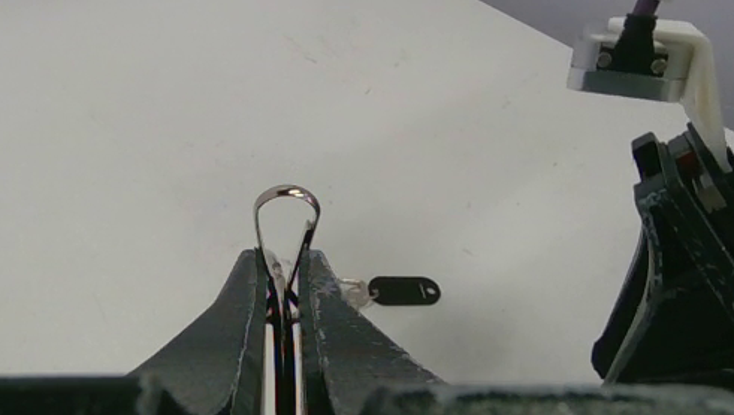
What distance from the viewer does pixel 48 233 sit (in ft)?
1.298

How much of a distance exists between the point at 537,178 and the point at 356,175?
0.508 feet

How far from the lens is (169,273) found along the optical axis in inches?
15.55

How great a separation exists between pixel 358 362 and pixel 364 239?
1.210ft

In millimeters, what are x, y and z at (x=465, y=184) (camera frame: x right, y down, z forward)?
(76, -19, 524)

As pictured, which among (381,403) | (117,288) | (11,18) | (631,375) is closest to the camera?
(381,403)

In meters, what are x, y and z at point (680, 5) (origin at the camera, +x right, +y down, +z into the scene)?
(0.331, -0.216, 0.717)

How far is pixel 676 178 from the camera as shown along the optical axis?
0.244 m

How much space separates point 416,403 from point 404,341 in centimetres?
37.1

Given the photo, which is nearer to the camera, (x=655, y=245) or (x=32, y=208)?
(x=655, y=245)

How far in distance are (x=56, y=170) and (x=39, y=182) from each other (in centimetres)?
1.6

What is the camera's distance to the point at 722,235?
0.802ft

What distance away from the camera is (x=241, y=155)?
49.1cm

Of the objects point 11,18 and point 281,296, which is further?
point 11,18

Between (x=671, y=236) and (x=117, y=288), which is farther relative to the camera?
(x=117, y=288)

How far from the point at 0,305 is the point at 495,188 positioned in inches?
14.29

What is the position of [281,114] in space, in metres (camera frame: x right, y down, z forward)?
(-0.073, -0.079, 0.543)

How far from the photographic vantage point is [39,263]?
1.238 ft

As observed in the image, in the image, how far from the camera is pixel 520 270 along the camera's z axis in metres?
0.465

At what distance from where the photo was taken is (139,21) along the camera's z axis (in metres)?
0.608

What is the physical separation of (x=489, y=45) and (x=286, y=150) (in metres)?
0.311

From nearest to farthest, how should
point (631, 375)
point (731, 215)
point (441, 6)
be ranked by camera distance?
point (731, 215)
point (631, 375)
point (441, 6)

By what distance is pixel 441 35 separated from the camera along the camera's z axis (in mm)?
709
